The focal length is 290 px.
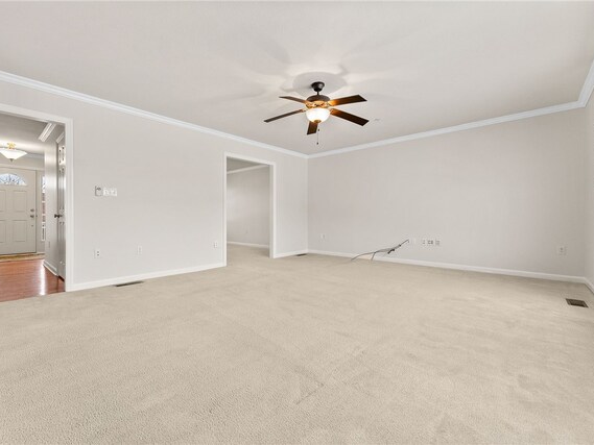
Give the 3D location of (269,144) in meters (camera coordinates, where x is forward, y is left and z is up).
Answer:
(6.27, 0.61, 1.71)

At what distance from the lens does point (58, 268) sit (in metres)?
4.43

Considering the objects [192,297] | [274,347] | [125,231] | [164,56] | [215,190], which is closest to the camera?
[274,347]

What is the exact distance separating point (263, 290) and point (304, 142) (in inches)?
140

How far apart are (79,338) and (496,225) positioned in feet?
19.0

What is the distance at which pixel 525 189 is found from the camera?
4.71 metres

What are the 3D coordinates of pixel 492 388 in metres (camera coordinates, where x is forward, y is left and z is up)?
(1.69, -1.10, -0.94)

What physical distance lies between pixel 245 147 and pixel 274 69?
295 cm

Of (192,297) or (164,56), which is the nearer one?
(164,56)

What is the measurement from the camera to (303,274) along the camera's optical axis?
4.78 meters

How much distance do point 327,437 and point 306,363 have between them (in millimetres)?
654

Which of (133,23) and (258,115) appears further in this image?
(258,115)

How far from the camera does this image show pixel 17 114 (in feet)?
10.7

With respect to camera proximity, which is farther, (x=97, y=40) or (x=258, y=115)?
(x=258, y=115)

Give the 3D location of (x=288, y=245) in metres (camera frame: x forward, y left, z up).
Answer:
(7.06, 0.22, -0.56)

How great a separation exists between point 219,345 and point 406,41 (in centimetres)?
304

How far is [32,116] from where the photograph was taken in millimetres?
3328

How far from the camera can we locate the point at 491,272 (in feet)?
16.4

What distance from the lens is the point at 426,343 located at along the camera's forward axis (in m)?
2.26

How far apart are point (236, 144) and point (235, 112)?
1.43 meters

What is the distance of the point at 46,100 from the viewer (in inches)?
134

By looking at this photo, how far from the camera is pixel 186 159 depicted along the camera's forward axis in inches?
192

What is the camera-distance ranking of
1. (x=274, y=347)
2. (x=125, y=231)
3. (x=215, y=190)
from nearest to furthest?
1. (x=274, y=347)
2. (x=125, y=231)
3. (x=215, y=190)
